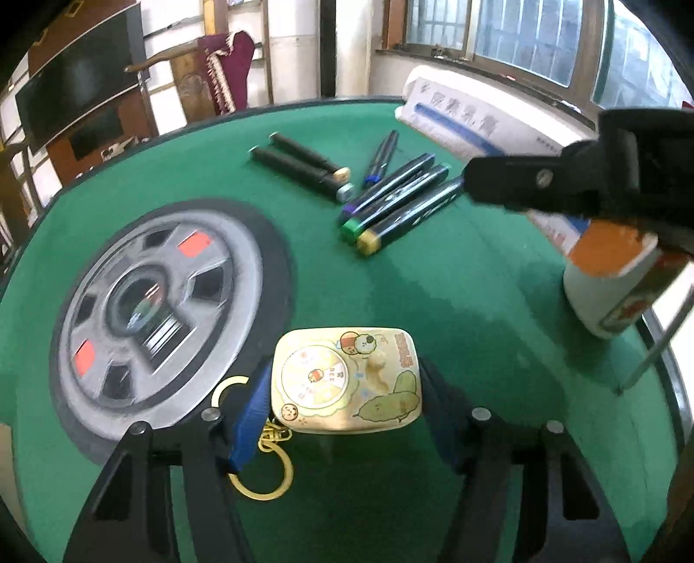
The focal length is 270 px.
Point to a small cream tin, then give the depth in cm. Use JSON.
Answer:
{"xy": [347, 381], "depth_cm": 10.2}

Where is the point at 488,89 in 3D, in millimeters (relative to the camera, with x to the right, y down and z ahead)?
(60, -85, 75)

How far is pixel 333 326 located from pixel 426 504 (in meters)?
0.10

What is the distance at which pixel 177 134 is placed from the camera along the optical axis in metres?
0.36

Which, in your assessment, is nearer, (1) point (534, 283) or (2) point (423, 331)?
(2) point (423, 331)

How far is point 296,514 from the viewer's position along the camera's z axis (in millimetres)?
84

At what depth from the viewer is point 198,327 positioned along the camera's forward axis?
13.7cm

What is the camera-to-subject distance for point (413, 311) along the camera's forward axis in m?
0.15

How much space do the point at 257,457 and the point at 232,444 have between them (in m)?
0.05

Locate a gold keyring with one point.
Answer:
(265,472)

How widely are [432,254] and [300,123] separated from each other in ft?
1.03

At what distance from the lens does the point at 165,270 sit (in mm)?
162

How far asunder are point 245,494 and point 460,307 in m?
0.15

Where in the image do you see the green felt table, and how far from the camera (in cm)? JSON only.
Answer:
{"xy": [456, 312], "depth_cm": 14.8}

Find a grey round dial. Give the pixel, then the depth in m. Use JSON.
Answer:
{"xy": [161, 303], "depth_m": 0.145}

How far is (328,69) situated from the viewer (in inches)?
48.66

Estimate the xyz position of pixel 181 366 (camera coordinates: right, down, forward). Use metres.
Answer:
(-0.090, 0.041, 0.122)

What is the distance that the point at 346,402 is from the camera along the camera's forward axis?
0.318 feet

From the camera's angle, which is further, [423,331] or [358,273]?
[358,273]

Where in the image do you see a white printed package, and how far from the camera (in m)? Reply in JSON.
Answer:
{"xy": [456, 121], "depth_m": 0.091}

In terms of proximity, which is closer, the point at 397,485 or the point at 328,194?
the point at 397,485

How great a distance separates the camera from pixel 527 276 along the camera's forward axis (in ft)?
0.54
